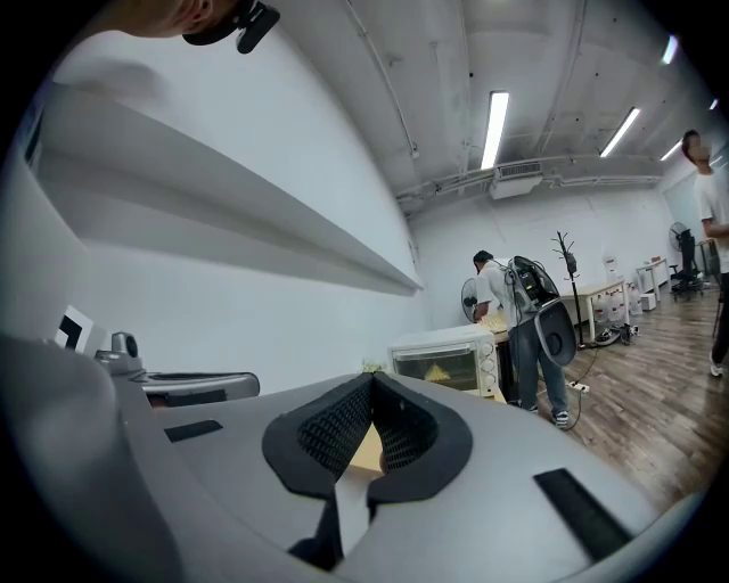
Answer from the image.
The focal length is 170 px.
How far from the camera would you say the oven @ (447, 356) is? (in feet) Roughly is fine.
Approx. 2 feet
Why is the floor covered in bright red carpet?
The floor isn't red carpet; it has a brownish wood-plank look.
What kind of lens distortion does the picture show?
Strong fisheye curving with dark corners.
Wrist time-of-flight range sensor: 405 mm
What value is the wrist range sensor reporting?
The wrist range sensor is reporting 405 mm.
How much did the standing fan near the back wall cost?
The photo can't show what the fan cost, so I can't tell.
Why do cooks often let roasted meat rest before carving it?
Resting helps the meat hold on to more of its juices when it is cut.
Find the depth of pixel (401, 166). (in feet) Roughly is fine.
Approx. 7 feet
